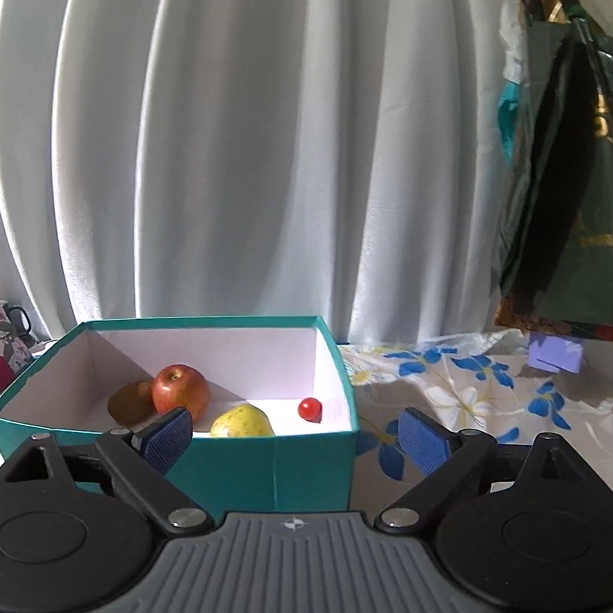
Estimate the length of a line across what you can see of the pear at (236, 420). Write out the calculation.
Real span: about 4.8 cm
Edge pixels: (214, 421), (268, 419)
Span in the image = sqrt((268 - 214)^2 + (421 - 419)^2) = 54 px
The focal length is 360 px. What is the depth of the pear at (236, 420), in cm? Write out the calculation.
Distance from the camera = focal length * real span / span in the image = 360 * 4.8 / 54 = 32.0 cm
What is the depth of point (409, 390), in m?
0.45
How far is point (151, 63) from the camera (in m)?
0.37
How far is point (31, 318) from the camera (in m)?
0.56
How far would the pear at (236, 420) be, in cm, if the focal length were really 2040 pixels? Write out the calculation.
Distance from the camera = focal length * real span / span in the image = 2040 * 4.8 / 54 = 181.3 cm
